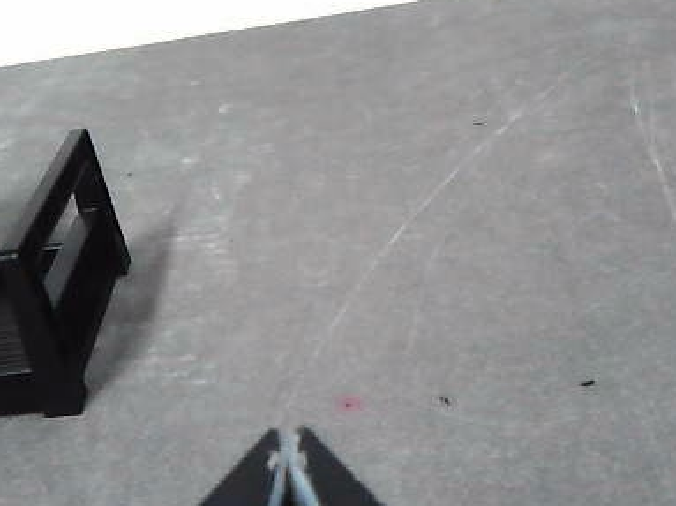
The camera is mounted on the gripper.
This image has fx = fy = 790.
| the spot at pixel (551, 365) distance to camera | 31.4 centimeters |
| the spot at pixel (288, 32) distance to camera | 72.9 centimeters |
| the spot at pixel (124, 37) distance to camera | 76.6 centimeters |
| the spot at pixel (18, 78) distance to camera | 72.4 centimeters |
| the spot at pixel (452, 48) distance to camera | 63.2 centimeters |
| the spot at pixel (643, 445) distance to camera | 27.6 centimeters |
